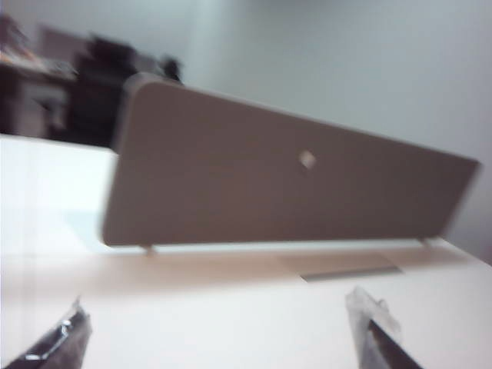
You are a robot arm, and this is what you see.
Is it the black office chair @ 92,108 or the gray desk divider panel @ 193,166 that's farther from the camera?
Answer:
the black office chair
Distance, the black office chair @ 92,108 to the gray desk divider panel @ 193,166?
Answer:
267.2 centimetres
